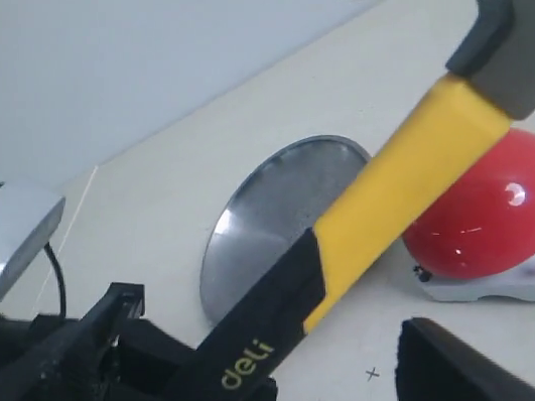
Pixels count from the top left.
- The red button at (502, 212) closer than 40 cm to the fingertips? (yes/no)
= Yes.
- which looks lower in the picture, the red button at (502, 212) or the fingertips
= The fingertips.
